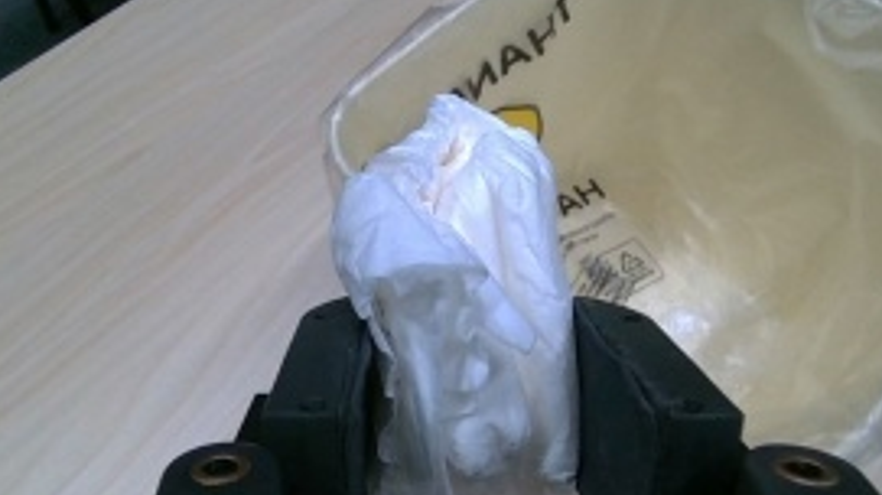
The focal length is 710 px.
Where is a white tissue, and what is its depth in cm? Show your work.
Pixel: (444, 223)
Endpoints: (379, 351), (570, 332)
Apparent size = sqrt((570 - 379)**2 + (351 - 332)**2) = 192 px
Real size ~ 2.6 cm
Distance from the camera = focal length * real size / apparent size = 710 * 2.6 / 192 = 9.6 cm
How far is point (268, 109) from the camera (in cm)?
40.5
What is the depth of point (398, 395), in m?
0.09
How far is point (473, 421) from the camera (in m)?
0.09
